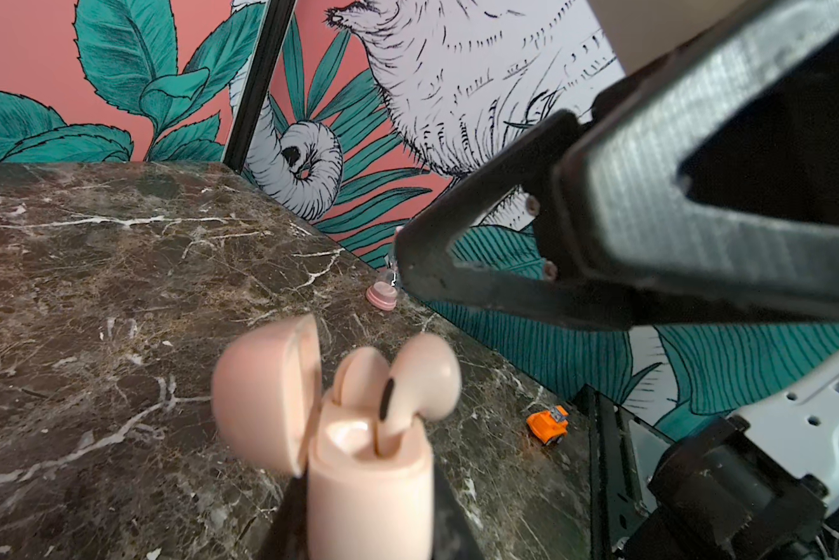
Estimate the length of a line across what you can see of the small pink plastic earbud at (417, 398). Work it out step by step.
Real size ≈ 1.3 cm
Edge pixels: (383, 387), (452, 410)
Size in pixels = sqrt((452 - 383)^2 + (410 - 387)^2) = 73 px
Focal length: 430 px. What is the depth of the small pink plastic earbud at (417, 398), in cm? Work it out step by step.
Distance = focal length * real size / size in pixels = 430 * 1.3 / 73 = 7.7 cm
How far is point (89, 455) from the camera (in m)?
0.268
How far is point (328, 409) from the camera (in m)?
0.078
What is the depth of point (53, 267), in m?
0.391
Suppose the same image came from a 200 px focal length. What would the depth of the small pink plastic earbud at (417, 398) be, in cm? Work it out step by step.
Distance = focal length * real size / size in pixels = 200 * 1.3 / 73 = 3.6 cm
